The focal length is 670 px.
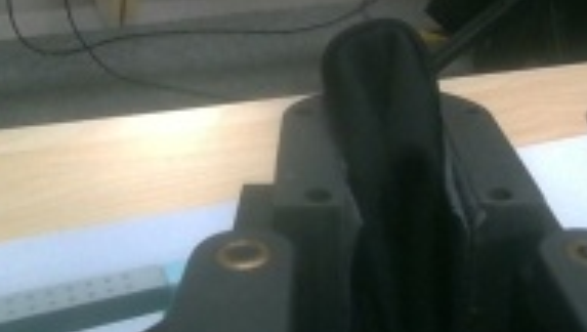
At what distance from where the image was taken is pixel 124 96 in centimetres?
138.5

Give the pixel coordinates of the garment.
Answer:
[382, 121]

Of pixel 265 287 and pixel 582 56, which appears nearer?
pixel 265 287

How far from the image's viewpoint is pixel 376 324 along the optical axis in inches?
3.24

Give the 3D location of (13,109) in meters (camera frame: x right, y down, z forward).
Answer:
(-0.533, -0.110, 1.285)

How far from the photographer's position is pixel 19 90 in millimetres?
1323

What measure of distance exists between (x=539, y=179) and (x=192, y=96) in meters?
1.070

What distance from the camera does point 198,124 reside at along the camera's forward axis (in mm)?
442

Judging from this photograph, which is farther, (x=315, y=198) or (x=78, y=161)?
(x=78, y=161)

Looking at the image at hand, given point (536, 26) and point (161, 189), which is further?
point (536, 26)

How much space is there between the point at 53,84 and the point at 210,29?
0.421 metres

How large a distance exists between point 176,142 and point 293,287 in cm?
36.6

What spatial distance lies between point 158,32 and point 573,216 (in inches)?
50.63

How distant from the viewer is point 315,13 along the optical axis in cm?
179.5

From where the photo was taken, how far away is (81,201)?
377 millimetres

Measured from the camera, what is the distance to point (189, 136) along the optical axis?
432 millimetres

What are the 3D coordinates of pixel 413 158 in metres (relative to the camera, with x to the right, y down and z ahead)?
(0.016, -0.001, 0.086)

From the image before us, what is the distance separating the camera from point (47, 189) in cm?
37.7
